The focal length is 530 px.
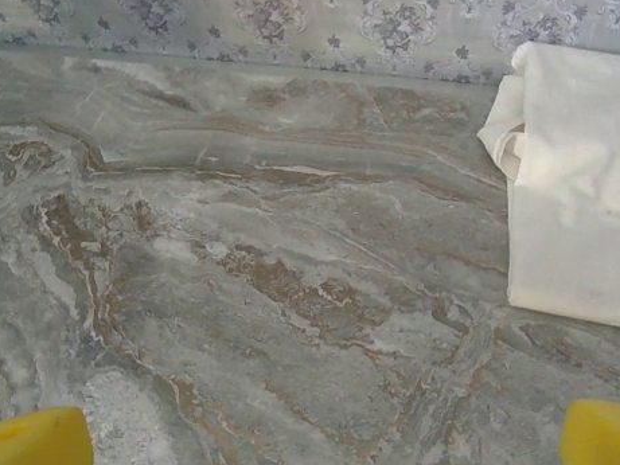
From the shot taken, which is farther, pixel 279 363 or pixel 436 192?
pixel 436 192

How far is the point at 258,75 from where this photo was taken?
1.578 feet

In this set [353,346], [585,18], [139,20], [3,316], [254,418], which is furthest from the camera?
[139,20]

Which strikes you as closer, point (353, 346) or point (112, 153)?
point (353, 346)

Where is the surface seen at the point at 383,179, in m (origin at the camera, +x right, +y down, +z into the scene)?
(0.057, -0.041, 0.402)

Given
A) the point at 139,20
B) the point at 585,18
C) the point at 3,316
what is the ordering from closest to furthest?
1. the point at 3,316
2. the point at 585,18
3. the point at 139,20

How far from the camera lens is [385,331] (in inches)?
13.03

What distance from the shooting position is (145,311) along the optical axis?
0.35m

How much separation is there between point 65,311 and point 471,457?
0.27 meters

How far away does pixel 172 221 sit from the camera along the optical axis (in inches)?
15.42

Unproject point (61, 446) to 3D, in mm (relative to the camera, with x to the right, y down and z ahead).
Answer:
(-41, 35, 87)

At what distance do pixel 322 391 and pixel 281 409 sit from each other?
2.6cm

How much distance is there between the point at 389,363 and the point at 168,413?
13.4 cm

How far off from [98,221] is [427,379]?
10.30 inches

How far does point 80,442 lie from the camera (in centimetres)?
9.3

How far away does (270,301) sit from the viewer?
13.71 inches

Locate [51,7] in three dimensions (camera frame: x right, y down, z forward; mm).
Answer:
(-253, -221, 515)

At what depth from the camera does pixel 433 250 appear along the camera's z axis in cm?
36.3

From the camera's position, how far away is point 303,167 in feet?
1.36

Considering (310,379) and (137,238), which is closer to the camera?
(310,379)

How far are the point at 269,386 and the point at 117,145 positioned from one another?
248 mm

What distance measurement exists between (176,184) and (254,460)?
0.708 ft

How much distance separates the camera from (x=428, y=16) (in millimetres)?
440
